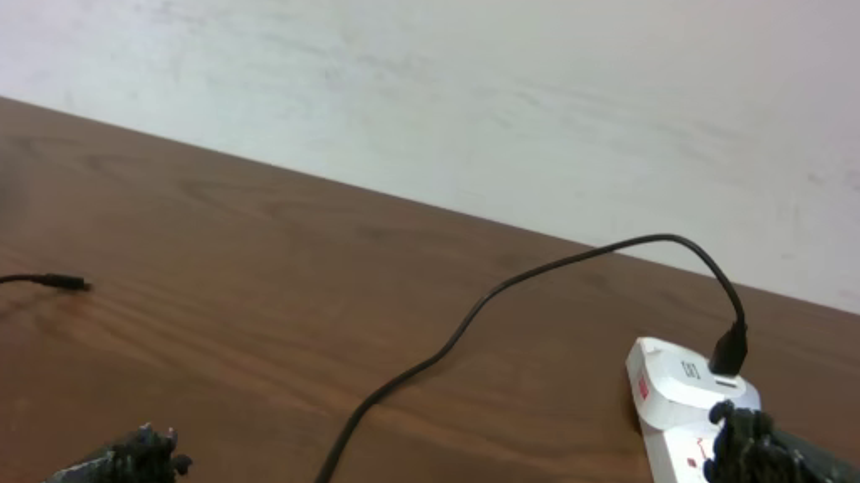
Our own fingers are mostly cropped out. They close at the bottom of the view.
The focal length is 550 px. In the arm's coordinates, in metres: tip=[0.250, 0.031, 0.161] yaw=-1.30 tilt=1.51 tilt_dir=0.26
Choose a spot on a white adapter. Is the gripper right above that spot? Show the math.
White adapter: pixel (676, 388)
Going straight down, the gripper lands: below the picture
Error right in the picture ≈ 0.170 m
Error up in the picture ≈ 0.190 m
Picture right, in the arm's axes = (cos(yaw), sin(yaw)) = (cos(-1.30), sin(-1.30)) = (0.267, -0.964)
Picture up, in the arm's axes = (-sin(yaw), cos(yaw)) = (0.964, 0.267)
Move = error right × picture right + error up × picture up = 0.170 × (0.267, -0.964) + 0.190 × (0.964, 0.267) = (0.229, -0.113) m
Goal = tip + move = (0.250, 0.031) + (0.229, -0.113) = (0.479, -0.082) m
Length of the move = √(0.229² + (-0.113)²) = 0.255 m
Lined up (within 0.02 m)? 0.255 ≥ 0.02, so no
